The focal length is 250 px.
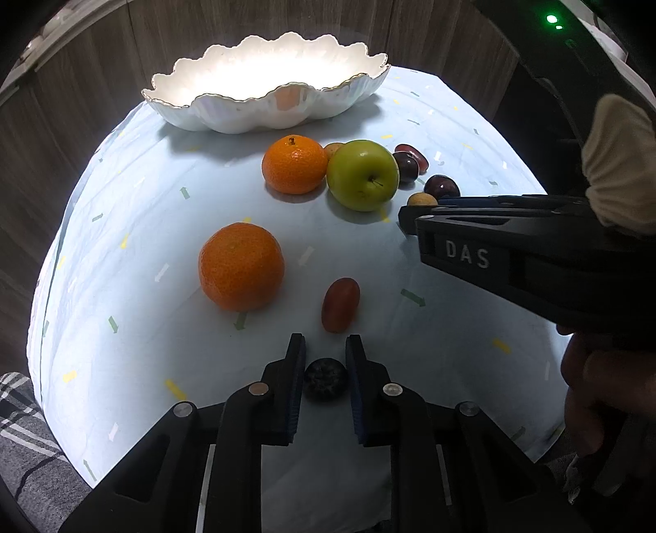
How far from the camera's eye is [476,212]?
0.080 m

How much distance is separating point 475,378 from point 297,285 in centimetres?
11.7

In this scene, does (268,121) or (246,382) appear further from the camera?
(268,121)

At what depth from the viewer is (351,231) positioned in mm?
161

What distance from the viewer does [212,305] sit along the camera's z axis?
0.434 feet

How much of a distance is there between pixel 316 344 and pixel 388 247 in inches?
2.98

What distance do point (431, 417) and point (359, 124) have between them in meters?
0.262

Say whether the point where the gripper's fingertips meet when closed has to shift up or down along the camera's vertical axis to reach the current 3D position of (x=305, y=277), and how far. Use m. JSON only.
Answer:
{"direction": "up", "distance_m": 0.035}

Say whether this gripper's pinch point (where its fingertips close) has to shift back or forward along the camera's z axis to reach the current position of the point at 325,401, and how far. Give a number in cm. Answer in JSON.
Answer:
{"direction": "back", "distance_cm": 2.0}

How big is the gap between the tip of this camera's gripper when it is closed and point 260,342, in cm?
3.4

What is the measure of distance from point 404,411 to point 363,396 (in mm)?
15

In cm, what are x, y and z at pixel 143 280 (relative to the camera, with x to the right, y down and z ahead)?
(-12.0, 0.1, 13.5)

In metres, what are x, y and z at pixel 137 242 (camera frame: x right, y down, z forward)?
(-0.139, -0.027, 0.148)

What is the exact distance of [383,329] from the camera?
0.131m

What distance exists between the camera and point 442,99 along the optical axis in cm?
28.3

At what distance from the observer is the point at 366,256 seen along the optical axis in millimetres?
153

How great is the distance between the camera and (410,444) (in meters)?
0.052

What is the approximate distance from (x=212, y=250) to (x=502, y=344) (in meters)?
0.176

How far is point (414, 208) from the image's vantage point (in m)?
0.142

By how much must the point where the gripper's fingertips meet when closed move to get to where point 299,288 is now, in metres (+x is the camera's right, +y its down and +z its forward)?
(-0.014, -0.030, 0.010)

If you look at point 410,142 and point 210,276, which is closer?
point 210,276

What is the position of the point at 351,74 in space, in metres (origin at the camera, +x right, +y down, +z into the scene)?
(0.034, -0.268, 0.250)

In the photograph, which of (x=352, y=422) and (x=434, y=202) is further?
(x=434, y=202)

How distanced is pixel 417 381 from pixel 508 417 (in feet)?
0.235

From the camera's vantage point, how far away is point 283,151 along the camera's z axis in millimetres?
151

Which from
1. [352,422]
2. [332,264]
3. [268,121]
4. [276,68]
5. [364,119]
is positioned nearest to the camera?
[352,422]

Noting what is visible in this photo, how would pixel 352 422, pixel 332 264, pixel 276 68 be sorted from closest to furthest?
pixel 352 422
pixel 332 264
pixel 276 68
